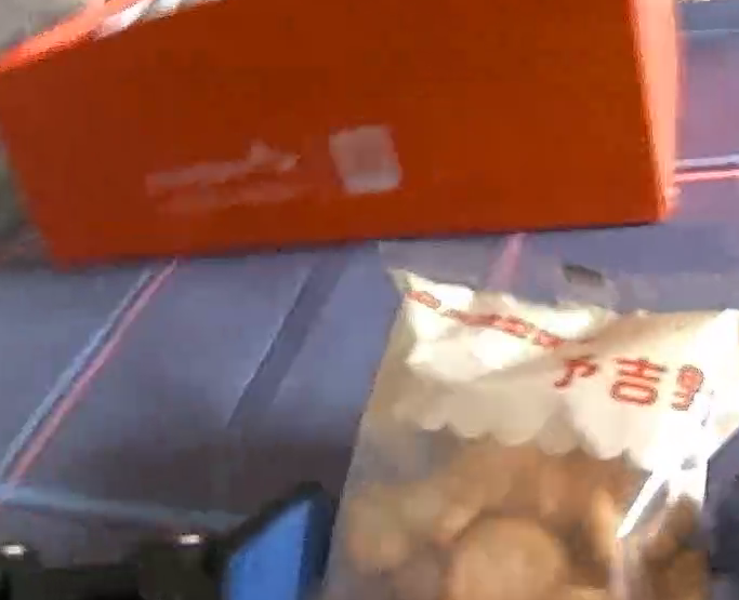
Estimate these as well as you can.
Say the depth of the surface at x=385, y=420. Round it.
Roughly 13 cm
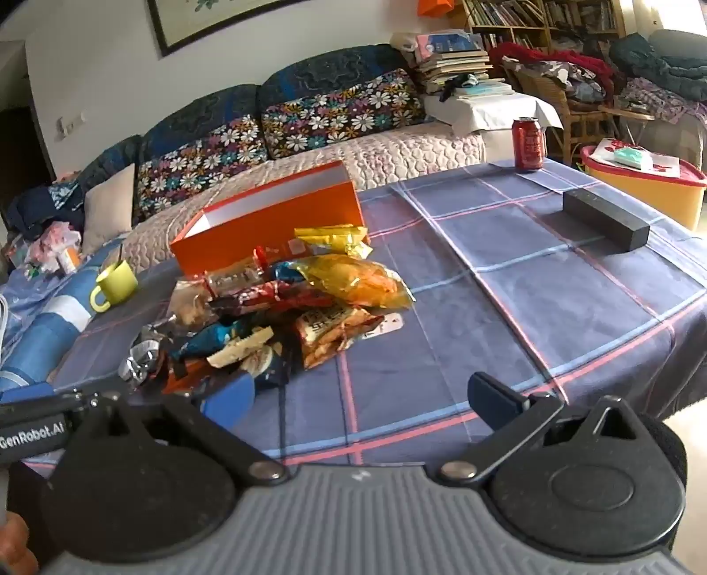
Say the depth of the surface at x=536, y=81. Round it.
Roughly 117 cm
